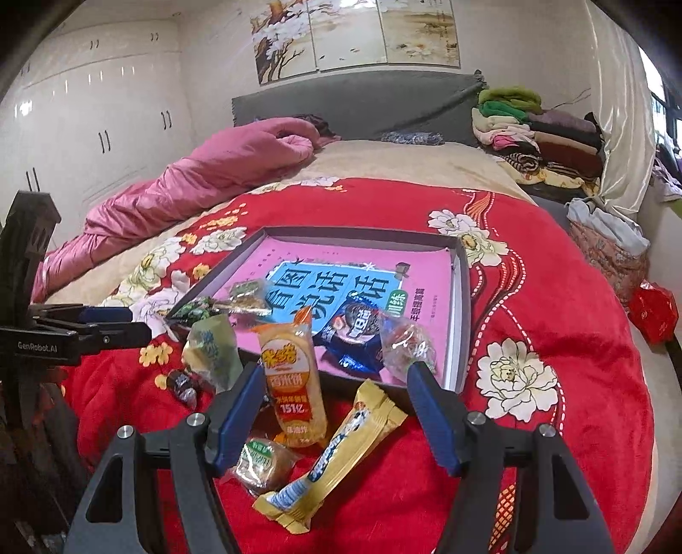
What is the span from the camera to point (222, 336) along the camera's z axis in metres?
0.20

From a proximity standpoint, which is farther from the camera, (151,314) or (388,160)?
(388,160)

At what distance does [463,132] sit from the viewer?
4.855 feet

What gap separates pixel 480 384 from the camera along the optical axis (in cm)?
18.8

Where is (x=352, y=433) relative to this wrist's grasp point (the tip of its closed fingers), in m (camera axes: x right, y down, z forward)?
(0.008, 0.044, 0.013)

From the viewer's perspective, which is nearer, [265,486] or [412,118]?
[265,486]

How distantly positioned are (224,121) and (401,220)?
2.65 meters

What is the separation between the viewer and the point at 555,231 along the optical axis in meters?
0.35

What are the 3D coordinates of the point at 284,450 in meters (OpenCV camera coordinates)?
(-0.037, 0.106, 0.157)

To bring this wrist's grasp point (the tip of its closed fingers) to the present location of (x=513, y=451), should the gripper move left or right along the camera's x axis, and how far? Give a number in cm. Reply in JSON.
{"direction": "right", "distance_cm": 5.6}

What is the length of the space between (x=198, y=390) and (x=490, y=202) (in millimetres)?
628

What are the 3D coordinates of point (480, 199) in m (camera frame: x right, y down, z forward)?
(0.319, -0.221, 0.496)

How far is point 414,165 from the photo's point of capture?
840mm

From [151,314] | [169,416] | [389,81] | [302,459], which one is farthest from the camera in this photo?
[389,81]

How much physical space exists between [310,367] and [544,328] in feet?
0.76

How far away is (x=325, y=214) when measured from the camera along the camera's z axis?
1.585ft

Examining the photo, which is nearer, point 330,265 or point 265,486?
point 265,486

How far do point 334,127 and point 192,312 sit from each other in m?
2.04

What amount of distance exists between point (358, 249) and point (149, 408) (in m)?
0.32

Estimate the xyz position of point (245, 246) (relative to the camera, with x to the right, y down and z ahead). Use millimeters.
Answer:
(-139, -78, 371)

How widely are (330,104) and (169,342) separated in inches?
83.94

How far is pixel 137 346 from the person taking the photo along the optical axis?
146mm

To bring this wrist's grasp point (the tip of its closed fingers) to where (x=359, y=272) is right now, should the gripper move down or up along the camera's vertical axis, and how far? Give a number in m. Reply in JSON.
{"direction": "up", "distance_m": 0.067}

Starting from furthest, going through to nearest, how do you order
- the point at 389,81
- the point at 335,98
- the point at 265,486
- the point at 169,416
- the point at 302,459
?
the point at 335,98, the point at 389,81, the point at 169,416, the point at 302,459, the point at 265,486

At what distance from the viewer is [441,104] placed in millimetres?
1425

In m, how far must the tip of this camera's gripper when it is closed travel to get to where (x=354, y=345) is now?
0.07

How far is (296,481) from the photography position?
0.418 feet
